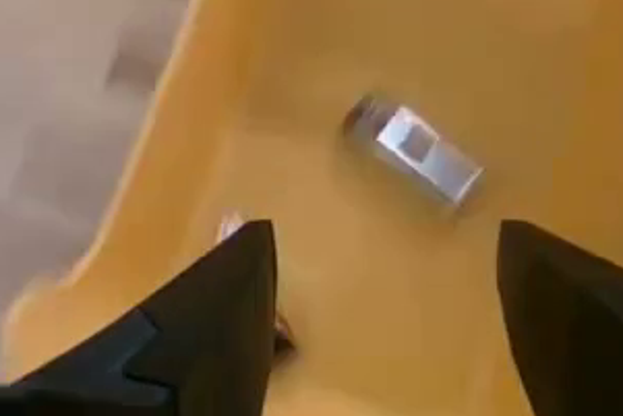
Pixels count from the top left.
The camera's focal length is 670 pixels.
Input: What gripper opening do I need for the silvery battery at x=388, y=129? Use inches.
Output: 0.8 in.
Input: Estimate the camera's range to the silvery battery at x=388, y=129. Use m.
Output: 0.245 m.
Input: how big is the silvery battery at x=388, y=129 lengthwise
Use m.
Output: 0.051 m.
